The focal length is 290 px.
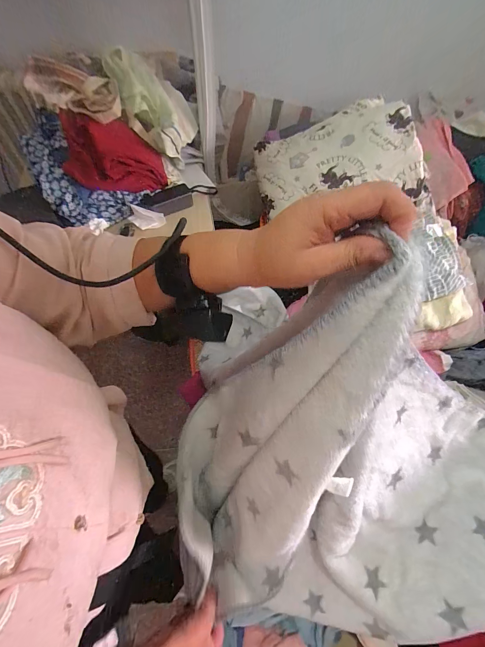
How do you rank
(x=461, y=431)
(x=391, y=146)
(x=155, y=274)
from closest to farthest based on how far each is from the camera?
(x=155, y=274), (x=461, y=431), (x=391, y=146)

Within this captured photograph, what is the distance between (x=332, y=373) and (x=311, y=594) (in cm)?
52.2

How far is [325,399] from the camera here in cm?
25.9

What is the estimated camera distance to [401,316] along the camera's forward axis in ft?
0.650

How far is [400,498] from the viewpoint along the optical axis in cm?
48.3

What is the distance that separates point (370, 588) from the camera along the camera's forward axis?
44.5 centimetres

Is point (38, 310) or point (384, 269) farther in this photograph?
point (38, 310)

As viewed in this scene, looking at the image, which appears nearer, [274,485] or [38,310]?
[38,310]

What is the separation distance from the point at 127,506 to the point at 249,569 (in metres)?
0.266

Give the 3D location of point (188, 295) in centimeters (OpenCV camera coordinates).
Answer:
(-5.1, -2.6, 27.1)

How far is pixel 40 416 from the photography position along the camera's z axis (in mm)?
216

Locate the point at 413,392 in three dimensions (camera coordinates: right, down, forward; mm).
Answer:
(265, 107, 447)

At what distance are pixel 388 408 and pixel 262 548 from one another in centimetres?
28.0

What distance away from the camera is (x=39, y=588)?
0.637 ft

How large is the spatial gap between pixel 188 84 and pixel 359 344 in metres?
1.039

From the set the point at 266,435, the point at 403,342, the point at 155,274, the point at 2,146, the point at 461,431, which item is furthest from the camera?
the point at 2,146

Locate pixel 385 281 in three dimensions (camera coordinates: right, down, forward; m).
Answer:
(0.093, -0.027, 0.186)

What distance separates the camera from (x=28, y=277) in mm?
244

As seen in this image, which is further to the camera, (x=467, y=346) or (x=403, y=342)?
(x=467, y=346)

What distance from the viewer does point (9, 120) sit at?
100.6cm

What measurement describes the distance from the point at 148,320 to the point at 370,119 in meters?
0.883

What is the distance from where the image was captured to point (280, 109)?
1077 millimetres

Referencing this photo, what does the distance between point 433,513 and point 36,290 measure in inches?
26.15
